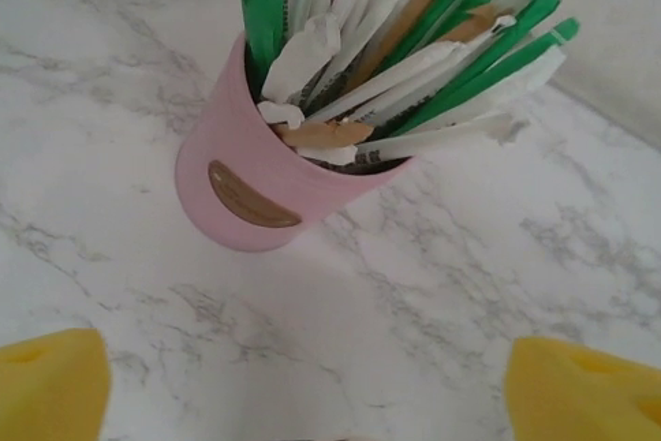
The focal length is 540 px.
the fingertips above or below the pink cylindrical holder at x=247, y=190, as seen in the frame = below
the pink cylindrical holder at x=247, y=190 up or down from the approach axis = down
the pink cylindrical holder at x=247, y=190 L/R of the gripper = left
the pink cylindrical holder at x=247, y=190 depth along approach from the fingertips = 17.1 cm
